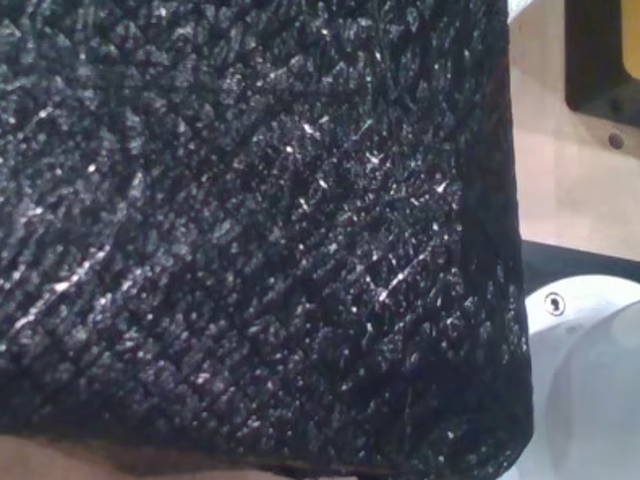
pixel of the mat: <130, 143>
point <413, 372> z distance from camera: 247 mm
